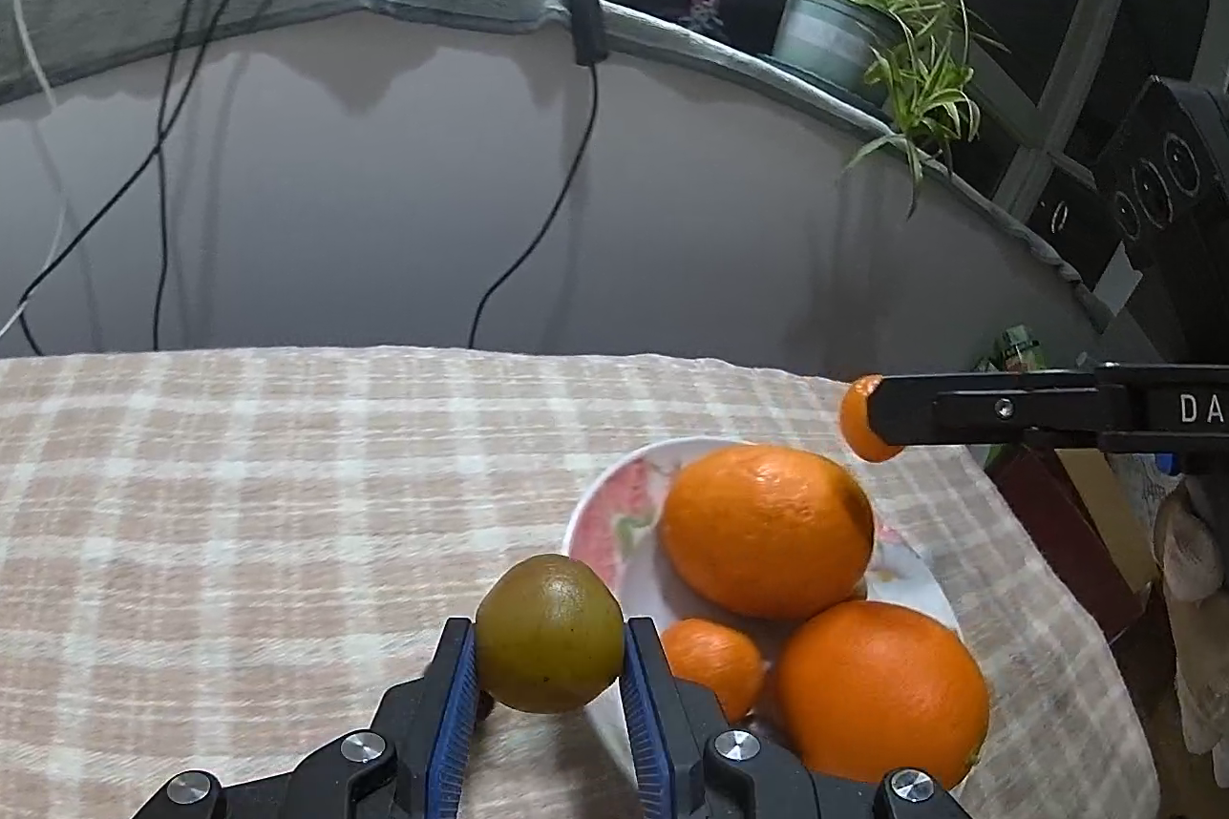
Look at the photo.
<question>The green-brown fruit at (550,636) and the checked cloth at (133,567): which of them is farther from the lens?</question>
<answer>checked cloth</answer>
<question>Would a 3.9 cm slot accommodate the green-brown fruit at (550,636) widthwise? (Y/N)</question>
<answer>Y</answer>
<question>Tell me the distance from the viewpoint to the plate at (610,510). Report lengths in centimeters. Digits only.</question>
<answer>20.2</answer>
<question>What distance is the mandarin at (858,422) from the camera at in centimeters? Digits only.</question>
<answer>14.6</answer>
